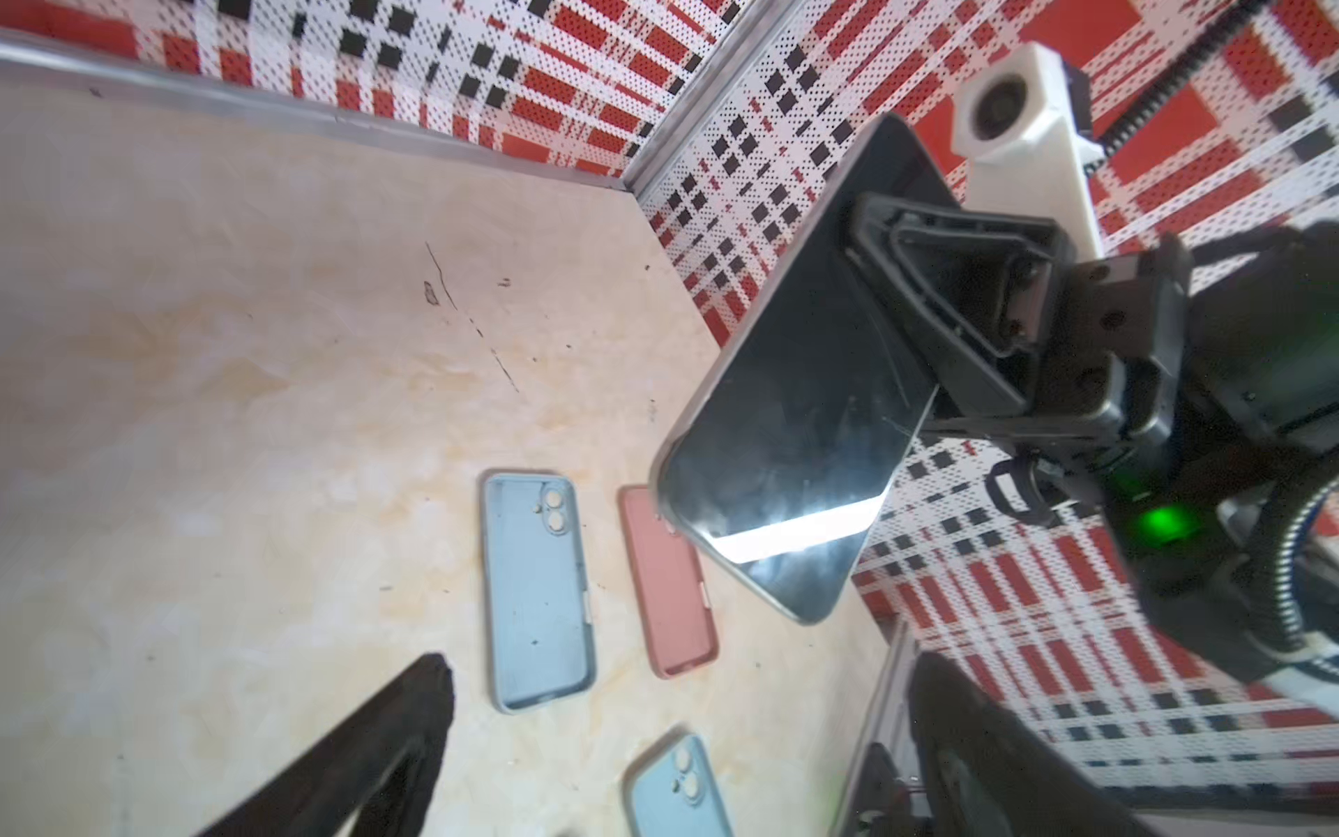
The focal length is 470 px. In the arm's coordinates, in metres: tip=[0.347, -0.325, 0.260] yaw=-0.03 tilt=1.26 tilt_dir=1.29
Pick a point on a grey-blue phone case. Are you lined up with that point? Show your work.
Grey-blue phone case: pixel (671, 794)
Spot straight below the gripper: (383, 786)
Offset right in the image: about 0.191 m
Offset up in the image: about 0.003 m
Image right, in the arm's axes = (cos(yaw), sin(yaw)) = (cos(-0.03), sin(-0.03)) = (1.000, -0.030)
Image up, in the arm's axes = (-sin(yaw), cos(yaw)) = (0.030, 1.000)
Move = offset right * image right + offset up * image up = 0.191 * (1.000, -0.030) + 0.003 * (0.030, 1.000) = (0.191, -0.003) m
New position = tip + move = (0.347, -0.325) + (0.191, -0.003) = (0.538, -0.328) m
Length of the move = sqrt(0.191^2 + (-0.003)^2) = 0.191 m
Lined up (within 0.02 m)? 0.191 >= 0.02, so no
